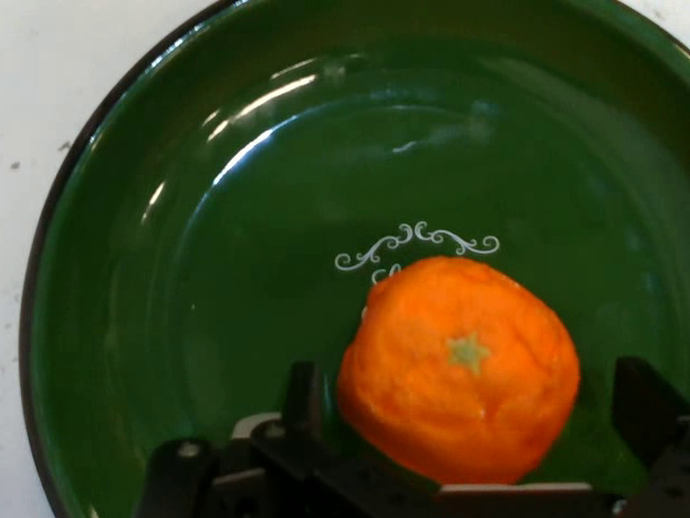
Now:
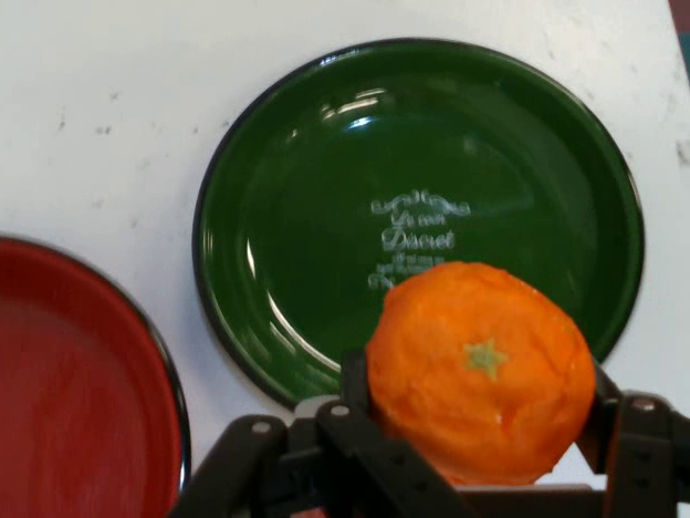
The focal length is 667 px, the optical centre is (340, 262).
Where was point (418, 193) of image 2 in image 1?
[410, 228]
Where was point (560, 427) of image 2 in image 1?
moved
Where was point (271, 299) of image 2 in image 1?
hidden
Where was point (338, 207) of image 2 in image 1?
[281, 271]
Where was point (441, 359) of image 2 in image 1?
moved
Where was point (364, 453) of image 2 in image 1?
on the gripper
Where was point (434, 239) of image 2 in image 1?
hidden
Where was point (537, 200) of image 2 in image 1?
[609, 212]
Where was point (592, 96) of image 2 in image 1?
[662, 18]
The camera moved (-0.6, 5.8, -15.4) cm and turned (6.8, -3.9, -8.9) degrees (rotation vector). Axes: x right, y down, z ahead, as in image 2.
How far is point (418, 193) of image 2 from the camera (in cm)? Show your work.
In image 1: (410, 228)
Lens distortion: small
Without the rotation = (410, 228) rotated by (-6.8, 3.9, 8.9) degrees = (455, 322)
Shift in y = 322 - 193 = 129 px
Pixels from centre = 322 - 262 = 60 px
Depth = (focal length · move down - pixels from centre · move ahead) / shift = (667 · 5.8 - 60 · (-15.4)) / 129 = (3868.6 - (-924)) / 129 = 4792.6 / 129 = 37.2 cm
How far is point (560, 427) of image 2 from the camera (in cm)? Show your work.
In image 1: it moved, so can't triangulate
Depth ≈ 14.4 cm
